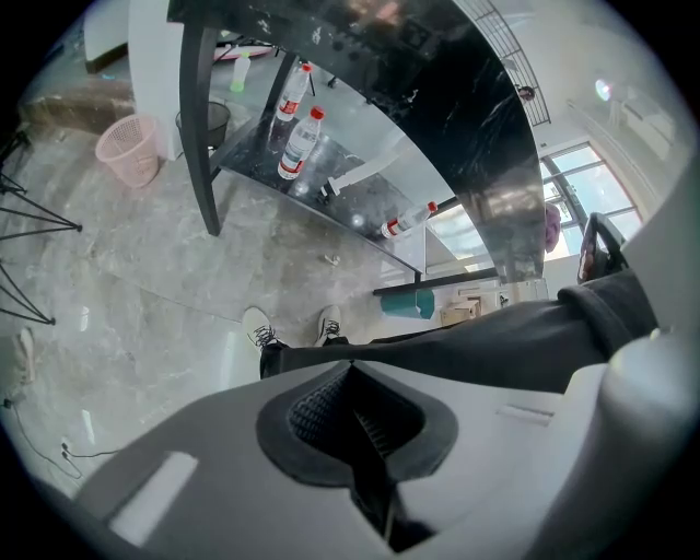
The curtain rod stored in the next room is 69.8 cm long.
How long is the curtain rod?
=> 69.8 cm
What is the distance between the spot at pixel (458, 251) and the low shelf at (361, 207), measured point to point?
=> 109.7 centimeters
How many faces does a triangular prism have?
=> Five.
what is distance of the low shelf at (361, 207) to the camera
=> 59.4 centimeters
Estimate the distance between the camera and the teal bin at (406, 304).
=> 88.8 centimeters
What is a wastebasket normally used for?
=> Holding rubbish.
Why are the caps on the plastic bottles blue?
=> They aren't blue; they're red.
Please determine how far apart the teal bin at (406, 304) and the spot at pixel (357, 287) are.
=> 29.9 centimeters
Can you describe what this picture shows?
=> A fisheye view of a room with a shiny grey floor, a dark table with bottles on its lower shelf, some bins, and a person's shoes and dark-sleeved arm.
